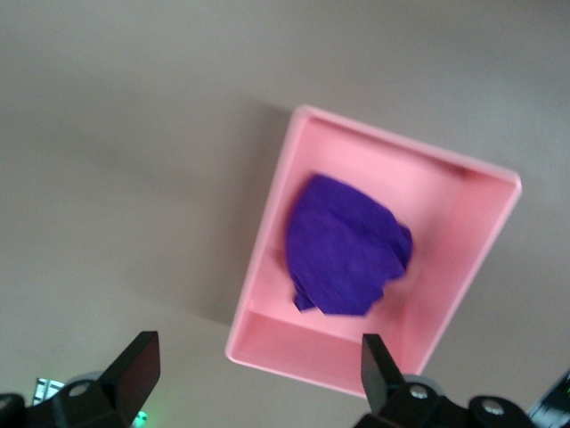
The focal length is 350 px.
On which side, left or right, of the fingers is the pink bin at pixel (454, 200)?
right
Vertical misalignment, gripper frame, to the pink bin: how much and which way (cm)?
up: 4.5
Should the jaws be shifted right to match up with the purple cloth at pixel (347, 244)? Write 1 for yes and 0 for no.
1
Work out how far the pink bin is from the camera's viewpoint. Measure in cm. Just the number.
46.2
